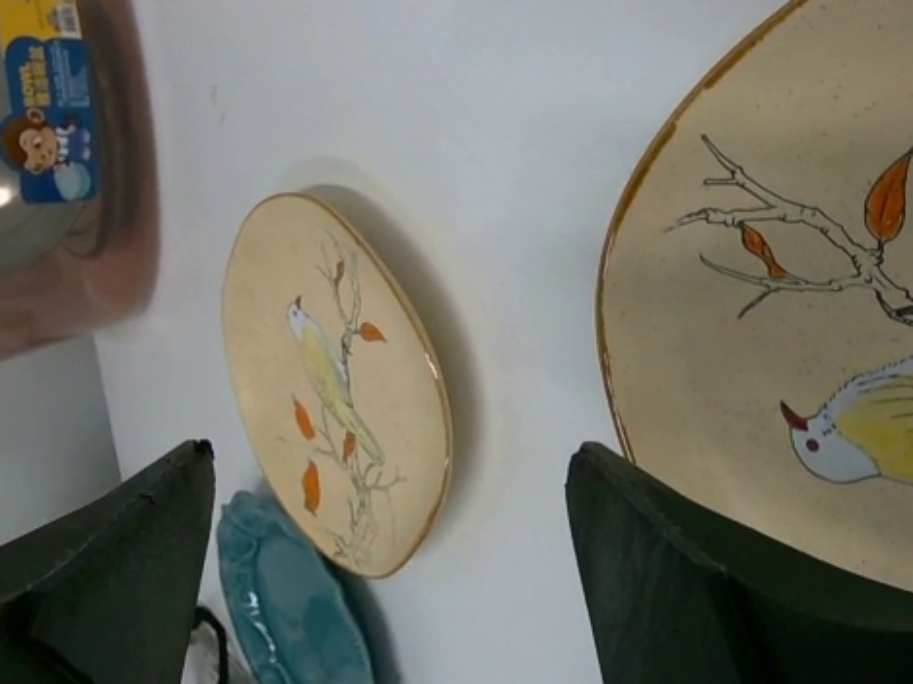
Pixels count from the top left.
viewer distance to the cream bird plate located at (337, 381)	16 inches
